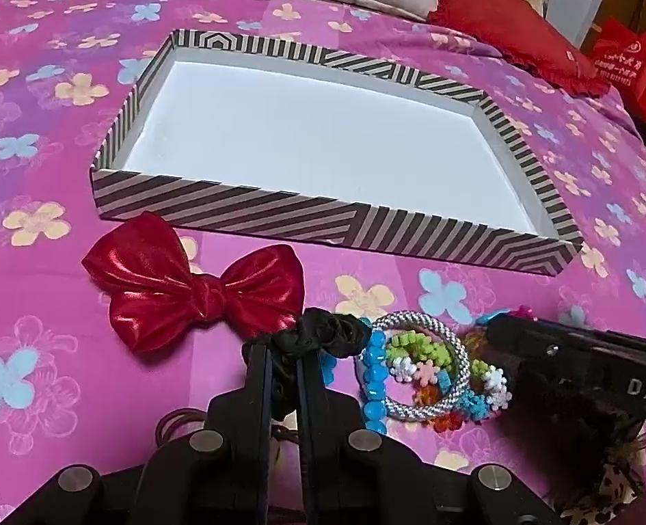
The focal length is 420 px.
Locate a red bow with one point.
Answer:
(196, 285)

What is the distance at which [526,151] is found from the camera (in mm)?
342

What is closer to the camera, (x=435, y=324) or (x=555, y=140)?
(x=435, y=324)

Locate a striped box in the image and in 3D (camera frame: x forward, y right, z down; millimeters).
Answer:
[327,219], at (229, 2, -23)

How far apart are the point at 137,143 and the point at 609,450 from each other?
1.180ft

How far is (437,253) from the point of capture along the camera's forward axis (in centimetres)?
26.0

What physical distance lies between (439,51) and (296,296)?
1.718 feet

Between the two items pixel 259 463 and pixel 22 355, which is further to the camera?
pixel 22 355

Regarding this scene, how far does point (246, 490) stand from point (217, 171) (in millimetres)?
228

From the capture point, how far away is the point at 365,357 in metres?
0.19

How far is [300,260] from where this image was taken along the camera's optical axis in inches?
9.34

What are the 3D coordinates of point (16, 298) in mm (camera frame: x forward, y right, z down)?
(173, -155, 19)

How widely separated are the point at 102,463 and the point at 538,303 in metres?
0.28

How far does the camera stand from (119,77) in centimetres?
31.9

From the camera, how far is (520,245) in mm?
256

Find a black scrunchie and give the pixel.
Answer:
(327, 332)

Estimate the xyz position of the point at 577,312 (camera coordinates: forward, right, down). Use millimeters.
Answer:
(275, 193, 37)

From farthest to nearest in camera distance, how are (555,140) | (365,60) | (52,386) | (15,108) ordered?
(555,140)
(365,60)
(15,108)
(52,386)

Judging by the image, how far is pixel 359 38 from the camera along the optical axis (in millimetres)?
478

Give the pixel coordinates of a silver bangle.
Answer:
[423,366]

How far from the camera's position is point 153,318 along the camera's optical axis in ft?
0.53
